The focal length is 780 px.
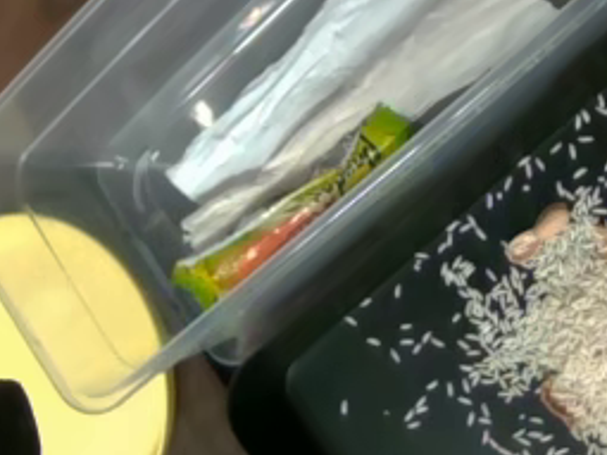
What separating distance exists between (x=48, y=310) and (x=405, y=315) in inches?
6.12

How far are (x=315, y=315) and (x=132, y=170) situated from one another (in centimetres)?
12.4

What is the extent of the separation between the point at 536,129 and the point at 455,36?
5.6 centimetres

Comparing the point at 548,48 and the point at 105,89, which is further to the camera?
the point at 105,89

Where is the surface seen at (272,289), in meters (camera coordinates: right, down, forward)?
(-0.012, 0.027, 0.359)

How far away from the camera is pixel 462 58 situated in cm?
32.5

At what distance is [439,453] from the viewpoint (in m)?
0.361

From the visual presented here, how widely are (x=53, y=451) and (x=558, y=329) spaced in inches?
11.28

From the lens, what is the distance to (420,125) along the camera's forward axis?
13.48 inches

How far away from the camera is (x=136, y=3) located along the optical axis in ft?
1.095

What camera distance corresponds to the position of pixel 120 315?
36.9 centimetres

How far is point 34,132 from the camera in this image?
356mm

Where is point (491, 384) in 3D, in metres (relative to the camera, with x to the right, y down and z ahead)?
(0.086, 0.071, 0.349)

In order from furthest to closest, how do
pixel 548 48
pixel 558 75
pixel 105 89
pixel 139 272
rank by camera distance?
pixel 139 272, pixel 105 89, pixel 558 75, pixel 548 48

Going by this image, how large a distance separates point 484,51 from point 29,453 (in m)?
0.266

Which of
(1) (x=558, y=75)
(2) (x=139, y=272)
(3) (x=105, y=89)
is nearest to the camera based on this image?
(1) (x=558, y=75)

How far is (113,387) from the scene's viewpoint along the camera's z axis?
319 mm

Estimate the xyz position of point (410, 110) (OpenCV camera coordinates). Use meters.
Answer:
(0.048, -0.052, 0.339)

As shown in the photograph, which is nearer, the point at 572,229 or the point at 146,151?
the point at 572,229

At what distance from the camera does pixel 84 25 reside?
1.054ft

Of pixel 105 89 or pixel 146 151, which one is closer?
pixel 105 89

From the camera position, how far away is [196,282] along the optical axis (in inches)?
15.00

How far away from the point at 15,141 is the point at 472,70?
20.1 cm
